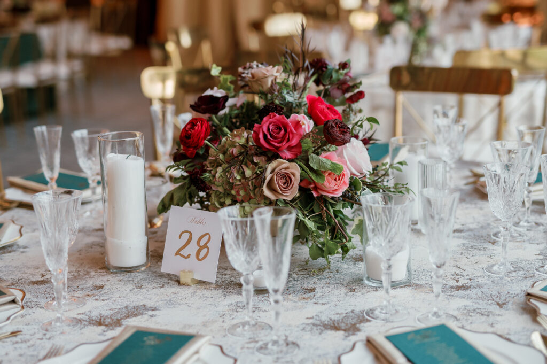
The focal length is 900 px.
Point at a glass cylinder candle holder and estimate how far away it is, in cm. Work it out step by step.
Location: (124, 200)
Edges: (120, 131), (128, 271)
Apparent size = √((128 - 120)² + (271 - 131)²) = 140 px
Real size ≈ 24.0 cm
Distance from the camera = focal length · real size / apparent size = 900 · 24.0 / 140 = 154.3 cm
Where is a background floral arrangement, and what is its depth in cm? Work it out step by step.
Location: (282, 148)
Edges: (184, 126), (405, 185)
Apparent size = √((405 - 184)² + (185 - 126)²) = 229 px
Real size ≈ 39.5 cm
Distance from the camera = focal length · real size / apparent size = 900 · 39.5 / 229 = 155.2 cm
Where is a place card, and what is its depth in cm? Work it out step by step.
Location: (192, 243)
Edges: (190, 208), (194, 278)
Apparent size = √((194 - 190)² + (278 - 208)²) = 70 px
Real size ≈ 11.8 cm
Distance from the camera = focal length · real size / apparent size = 900 · 11.8 / 70 = 151.7 cm
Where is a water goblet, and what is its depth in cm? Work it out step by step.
Location: (275, 268)
Edges: (274, 206), (278, 355)
Apparent size = √((278 - 274)² + (355 - 206)²) = 149 px
Real size ≈ 21.0 cm
Distance from the camera = focal length · real size / apparent size = 900 · 21.0 / 149 = 126.8 cm
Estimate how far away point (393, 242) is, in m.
1.344
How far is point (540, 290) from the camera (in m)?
1.404
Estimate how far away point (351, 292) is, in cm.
146.1
